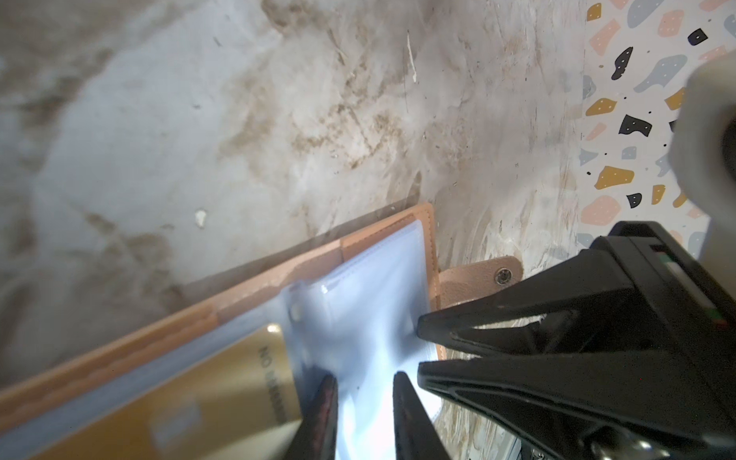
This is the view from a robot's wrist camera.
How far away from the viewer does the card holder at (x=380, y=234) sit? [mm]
112 mm.
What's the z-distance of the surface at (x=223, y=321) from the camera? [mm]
68 mm.
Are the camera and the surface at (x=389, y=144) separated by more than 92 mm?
Yep.
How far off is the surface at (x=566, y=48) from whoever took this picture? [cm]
34.6 cm.
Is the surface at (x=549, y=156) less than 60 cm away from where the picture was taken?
Yep.
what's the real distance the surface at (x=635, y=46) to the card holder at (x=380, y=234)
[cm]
62.3 cm.
